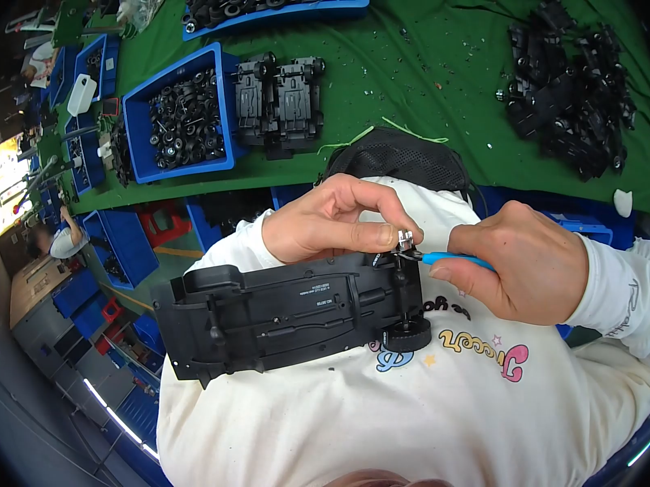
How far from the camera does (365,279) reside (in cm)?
17.4

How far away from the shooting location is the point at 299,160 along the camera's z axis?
604mm

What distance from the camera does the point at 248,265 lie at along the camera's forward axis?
222mm

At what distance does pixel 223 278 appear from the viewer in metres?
0.159

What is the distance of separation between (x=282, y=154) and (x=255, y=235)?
44.3 centimetres

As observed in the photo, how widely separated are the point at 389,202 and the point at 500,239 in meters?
0.089

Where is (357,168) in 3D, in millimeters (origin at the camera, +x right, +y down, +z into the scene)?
(54, -122, 396)

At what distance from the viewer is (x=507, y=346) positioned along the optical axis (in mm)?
169

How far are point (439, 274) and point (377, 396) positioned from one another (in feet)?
0.304

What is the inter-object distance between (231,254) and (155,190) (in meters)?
0.895

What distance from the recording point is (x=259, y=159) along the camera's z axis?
63.3 centimetres

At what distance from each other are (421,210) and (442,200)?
0.160 ft

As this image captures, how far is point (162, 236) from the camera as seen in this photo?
2.025 metres

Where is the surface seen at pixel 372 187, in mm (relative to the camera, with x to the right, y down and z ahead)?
(37, -44, 191)

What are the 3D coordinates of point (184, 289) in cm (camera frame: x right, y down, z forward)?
(-9.0, 3.0, 14.1)

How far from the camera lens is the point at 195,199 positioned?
41.98 inches

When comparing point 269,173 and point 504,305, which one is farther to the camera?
point 269,173

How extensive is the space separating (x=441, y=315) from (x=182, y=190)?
36.14 inches

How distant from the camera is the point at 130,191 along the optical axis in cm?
90.6
